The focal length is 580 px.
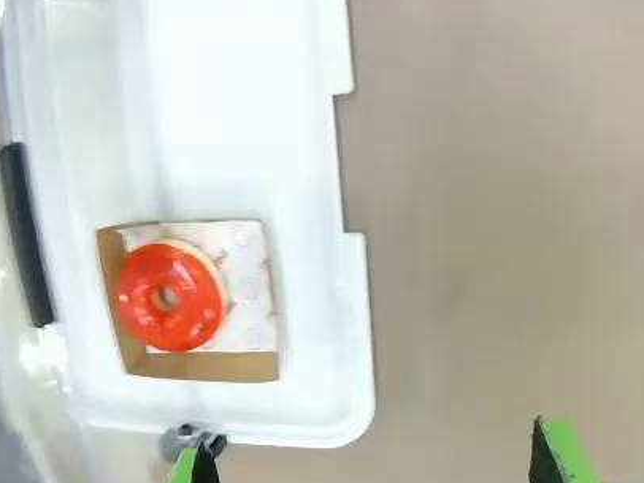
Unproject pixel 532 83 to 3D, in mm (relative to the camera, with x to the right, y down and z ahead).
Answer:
(147, -113, 376)

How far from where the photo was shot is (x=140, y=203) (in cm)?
44.5

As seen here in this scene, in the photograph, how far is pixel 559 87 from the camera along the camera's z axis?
1.225 feet

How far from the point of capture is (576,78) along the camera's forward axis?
36.9 centimetres

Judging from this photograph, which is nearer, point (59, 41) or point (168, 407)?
point (59, 41)

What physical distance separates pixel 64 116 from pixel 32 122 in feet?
0.120

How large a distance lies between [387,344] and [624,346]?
192 mm

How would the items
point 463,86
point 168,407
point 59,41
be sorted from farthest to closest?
1. point 168,407
2. point 59,41
3. point 463,86

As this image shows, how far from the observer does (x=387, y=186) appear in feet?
1.359

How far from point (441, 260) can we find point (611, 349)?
157 millimetres

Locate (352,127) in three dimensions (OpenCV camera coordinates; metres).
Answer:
(0.022, -0.082, 0.409)

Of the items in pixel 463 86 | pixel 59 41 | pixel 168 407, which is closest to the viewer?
pixel 463 86

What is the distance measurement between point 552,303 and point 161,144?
1.062 ft

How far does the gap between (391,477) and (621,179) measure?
1.032ft

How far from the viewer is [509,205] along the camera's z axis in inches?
15.79

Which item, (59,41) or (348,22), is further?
(59,41)

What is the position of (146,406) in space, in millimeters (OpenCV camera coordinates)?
(-155, 144, 477)

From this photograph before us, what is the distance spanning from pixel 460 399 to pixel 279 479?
0.604 feet

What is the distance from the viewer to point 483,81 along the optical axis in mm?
383

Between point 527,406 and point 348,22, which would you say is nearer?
point 348,22

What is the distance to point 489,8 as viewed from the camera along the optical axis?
369mm

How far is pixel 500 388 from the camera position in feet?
1.431

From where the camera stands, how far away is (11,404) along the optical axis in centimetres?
32.8
